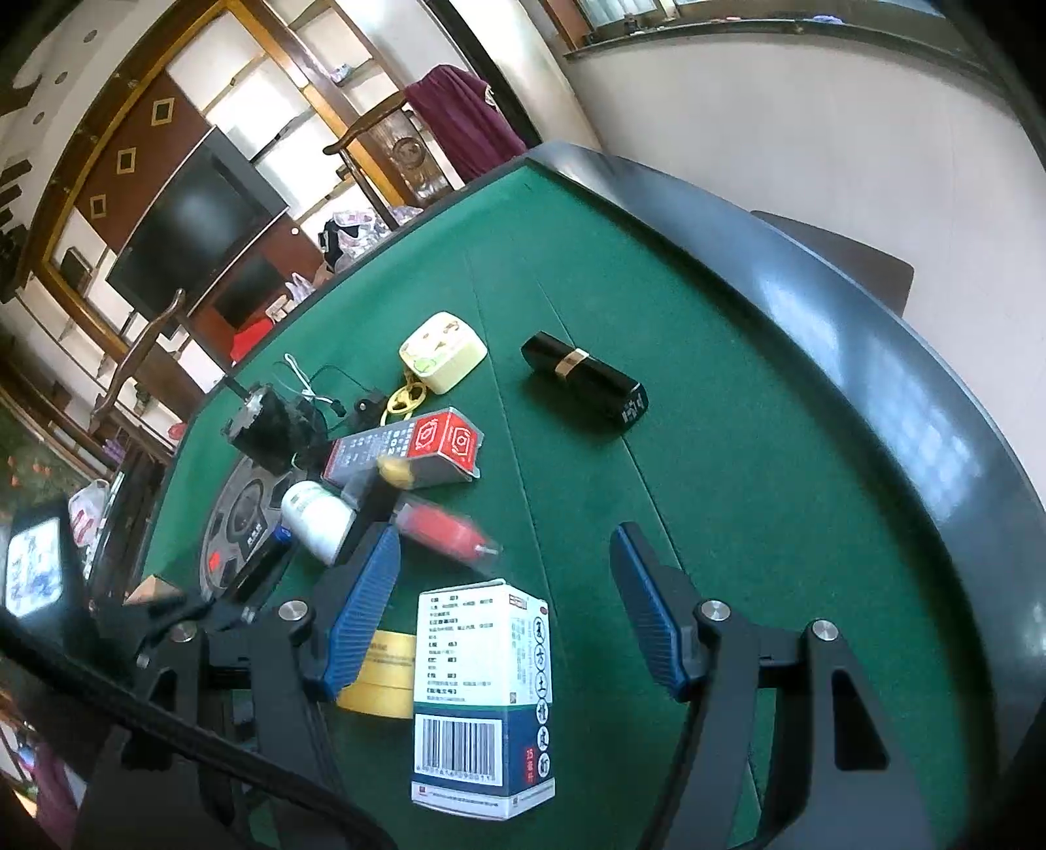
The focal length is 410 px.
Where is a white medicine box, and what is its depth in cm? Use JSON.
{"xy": [484, 700], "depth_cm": 9.6}
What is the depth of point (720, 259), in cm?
18.1
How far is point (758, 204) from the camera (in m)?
0.869
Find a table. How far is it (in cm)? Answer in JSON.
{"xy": [750, 458], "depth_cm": 12.8}
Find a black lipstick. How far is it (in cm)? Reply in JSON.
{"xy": [585, 383], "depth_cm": 17.5}
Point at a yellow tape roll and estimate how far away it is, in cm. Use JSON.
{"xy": [384, 673], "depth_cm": 11.5}
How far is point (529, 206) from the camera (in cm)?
36.1
